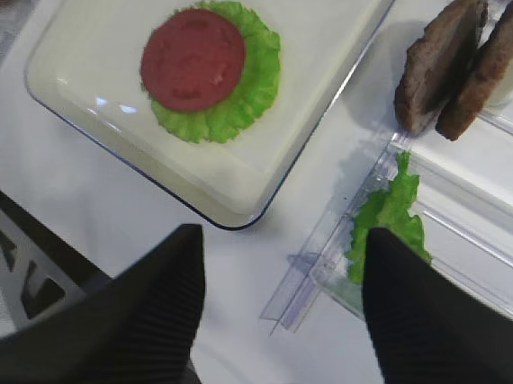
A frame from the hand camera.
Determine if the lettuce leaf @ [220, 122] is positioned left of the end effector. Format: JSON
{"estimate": true}
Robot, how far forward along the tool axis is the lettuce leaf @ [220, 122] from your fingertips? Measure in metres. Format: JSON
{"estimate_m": 0.223}
